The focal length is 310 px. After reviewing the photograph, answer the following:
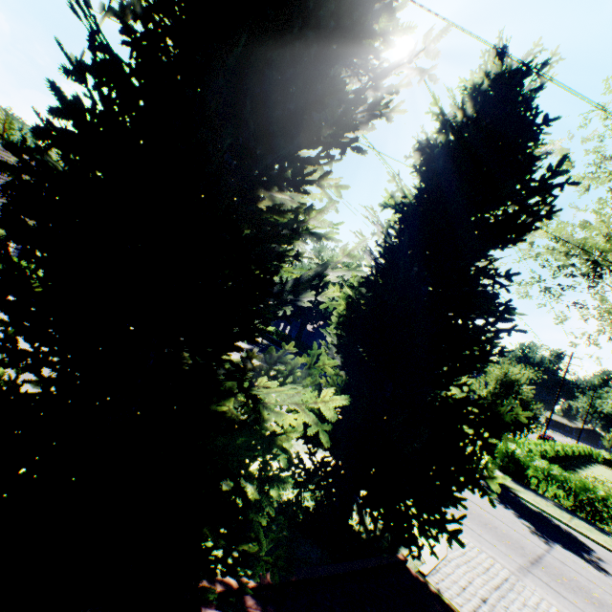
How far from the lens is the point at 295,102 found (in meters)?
3.34

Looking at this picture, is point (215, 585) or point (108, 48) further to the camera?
point (215, 585)

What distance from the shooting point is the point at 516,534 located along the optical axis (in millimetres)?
10867

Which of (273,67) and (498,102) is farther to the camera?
(498,102)

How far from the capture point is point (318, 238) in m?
3.26

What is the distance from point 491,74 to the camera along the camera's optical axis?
24.2ft

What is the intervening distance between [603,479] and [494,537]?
3951 centimetres

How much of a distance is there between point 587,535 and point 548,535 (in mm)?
3588

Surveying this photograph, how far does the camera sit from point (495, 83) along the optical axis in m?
7.23

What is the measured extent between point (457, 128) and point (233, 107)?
6052mm

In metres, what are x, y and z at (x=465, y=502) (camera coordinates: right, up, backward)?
(6.19, -7.64, -11.89)

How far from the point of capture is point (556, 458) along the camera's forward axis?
29922 mm

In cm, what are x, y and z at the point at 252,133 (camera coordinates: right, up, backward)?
(-67, 217, -384)

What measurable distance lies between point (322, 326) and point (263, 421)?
44303mm

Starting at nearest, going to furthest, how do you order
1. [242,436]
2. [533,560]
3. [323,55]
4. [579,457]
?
1. [242,436]
2. [323,55]
3. [533,560]
4. [579,457]

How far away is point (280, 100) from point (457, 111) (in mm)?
5657

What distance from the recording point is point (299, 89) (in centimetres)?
327

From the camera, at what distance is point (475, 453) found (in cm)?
715

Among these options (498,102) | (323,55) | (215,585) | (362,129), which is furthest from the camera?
(498,102)

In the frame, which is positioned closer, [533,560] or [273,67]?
[273,67]

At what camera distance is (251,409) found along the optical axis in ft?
12.3

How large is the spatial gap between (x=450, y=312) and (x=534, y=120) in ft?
14.8

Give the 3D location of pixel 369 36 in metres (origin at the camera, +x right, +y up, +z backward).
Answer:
(0.59, 2.51, -2.85)
